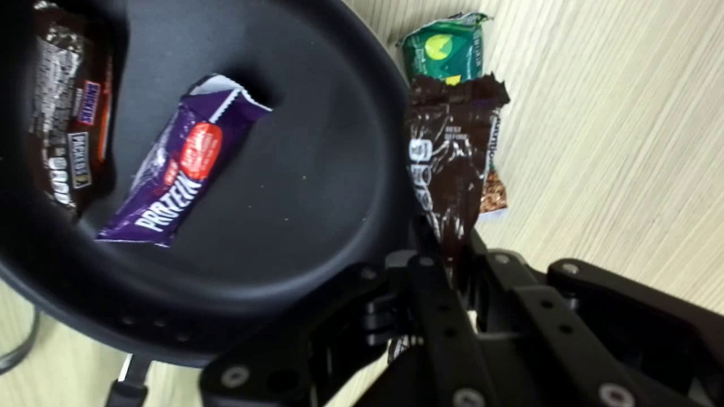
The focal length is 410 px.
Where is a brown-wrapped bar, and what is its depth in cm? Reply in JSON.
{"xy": [453, 152], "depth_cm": 13.3}
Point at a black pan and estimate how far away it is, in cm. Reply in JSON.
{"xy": [317, 169], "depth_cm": 28.7}
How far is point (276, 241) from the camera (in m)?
0.317
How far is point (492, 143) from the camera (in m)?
0.131
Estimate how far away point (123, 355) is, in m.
0.406
